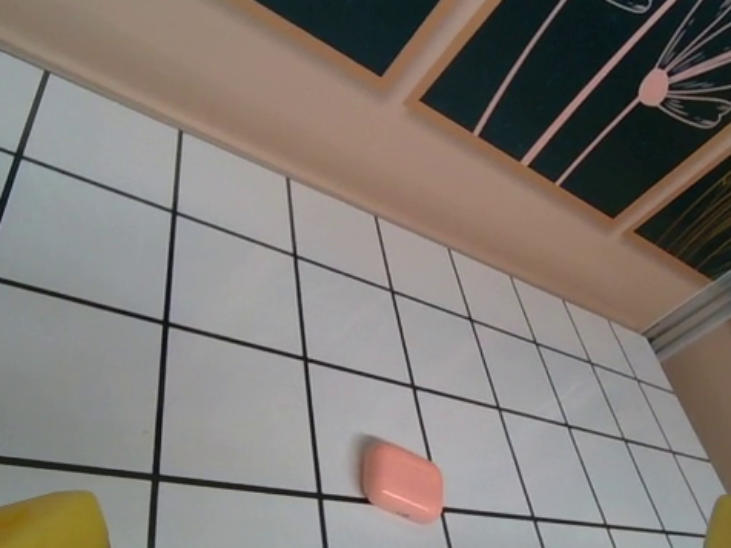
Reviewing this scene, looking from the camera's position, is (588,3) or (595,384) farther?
(595,384)

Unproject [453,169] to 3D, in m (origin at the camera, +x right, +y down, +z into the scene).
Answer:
(0.091, -0.107, 0.625)

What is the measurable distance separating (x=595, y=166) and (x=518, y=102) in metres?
0.136

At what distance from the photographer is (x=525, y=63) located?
547 millimetres

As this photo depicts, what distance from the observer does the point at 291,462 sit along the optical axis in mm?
367

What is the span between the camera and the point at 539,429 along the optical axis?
1.805 feet

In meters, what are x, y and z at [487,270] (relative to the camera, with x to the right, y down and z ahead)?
(0.139, -0.003, 0.685)

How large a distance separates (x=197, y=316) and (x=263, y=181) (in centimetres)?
17.5

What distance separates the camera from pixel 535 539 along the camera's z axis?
1.482 ft

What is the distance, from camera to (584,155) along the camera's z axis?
2.089 ft

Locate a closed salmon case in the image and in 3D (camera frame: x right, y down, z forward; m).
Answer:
(403,481), at (0.024, 0.133, 0.382)

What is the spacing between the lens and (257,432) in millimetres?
368

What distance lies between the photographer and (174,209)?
447 mm

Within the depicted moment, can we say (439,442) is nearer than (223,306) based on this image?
No

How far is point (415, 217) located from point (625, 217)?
266 mm

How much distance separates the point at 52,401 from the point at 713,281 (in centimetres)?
84.9

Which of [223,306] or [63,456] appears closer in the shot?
[63,456]

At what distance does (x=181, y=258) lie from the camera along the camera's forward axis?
420 mm
